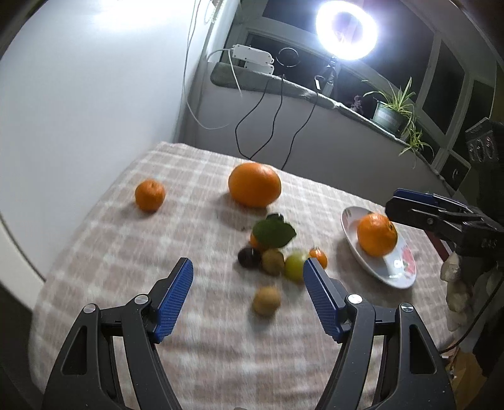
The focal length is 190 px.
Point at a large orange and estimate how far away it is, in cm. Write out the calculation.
Pixel: (254, 185)
Edges: (228, 184), (281, 184)
Size in pixels = 281 − 228 = 53 px
Actual size ≈ 7.5 cm
Distance = focal length × actual size / size in pixels = 190 × 7.5 / 53 = 26.9 cm
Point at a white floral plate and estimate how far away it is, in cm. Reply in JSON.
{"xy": [396, 269], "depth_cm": 24.8}
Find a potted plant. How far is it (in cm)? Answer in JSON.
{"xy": [394, 114], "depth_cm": 56.7}
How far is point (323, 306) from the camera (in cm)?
8.0
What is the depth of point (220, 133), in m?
0.61
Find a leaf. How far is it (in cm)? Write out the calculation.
Pixel: (270, 232)
Edges: (252, 231), (295, 236)
Size in pixels = √((295 − 252)² + (236 − 231)²) = 43 px
Actual size ≈ 4.9 cm
Distance = focal length × actual size / size in pixels = 190 × 4.9 / 43 = 21.7 cm
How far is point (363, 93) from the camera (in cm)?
106.0
